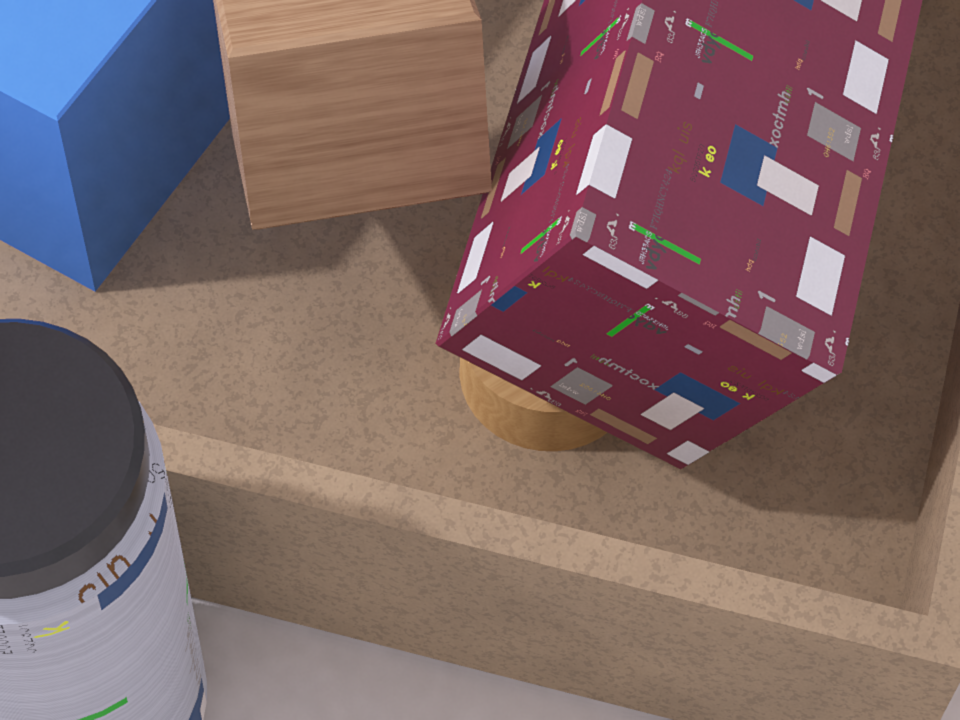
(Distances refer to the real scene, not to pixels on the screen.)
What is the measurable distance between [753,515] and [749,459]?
0.054ft

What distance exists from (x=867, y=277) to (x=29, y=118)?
9.31 inches

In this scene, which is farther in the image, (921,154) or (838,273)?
(921,154)

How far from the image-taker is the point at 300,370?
2.235ft

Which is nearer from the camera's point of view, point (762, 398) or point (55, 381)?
point (55, 381)

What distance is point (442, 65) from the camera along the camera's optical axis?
0.613m

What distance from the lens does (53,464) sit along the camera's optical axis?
0.504m

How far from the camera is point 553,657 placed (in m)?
0.624

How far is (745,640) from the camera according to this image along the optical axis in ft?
1.917

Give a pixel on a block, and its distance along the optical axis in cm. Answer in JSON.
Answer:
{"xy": [354, 104], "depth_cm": 61.6}

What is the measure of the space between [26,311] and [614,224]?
0.641 ft

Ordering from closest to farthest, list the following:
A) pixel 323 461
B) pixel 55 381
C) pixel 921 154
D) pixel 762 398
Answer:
pixel 55 381 → pixel 762 398 → pixel 323 461 → pixel 921 154

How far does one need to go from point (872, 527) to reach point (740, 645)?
0.089m

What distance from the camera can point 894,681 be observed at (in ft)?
1.911

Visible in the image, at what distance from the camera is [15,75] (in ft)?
2.042

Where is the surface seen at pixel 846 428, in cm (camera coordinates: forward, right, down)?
(67.7, 9.9, 1.9)

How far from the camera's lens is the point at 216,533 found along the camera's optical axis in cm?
61.1

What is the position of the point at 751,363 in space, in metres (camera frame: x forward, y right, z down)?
(0.592, 0.064, 0.001)
